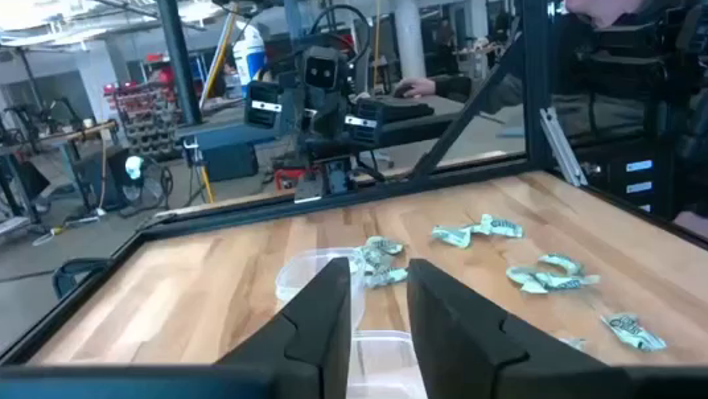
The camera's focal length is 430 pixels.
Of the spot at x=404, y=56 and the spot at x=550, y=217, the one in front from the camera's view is the spot at x=550, y=217.
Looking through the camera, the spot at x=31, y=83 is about 3.24 metres away.
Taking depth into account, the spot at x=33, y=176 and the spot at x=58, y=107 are 0.58 metres apart.
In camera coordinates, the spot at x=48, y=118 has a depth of 3.29 metres.
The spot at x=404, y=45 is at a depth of 3.03 metres.
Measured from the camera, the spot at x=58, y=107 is 3.31 metres away.
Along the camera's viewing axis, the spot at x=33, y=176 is 3.24 metres out.
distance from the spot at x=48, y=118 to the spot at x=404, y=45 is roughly 2.83 metres
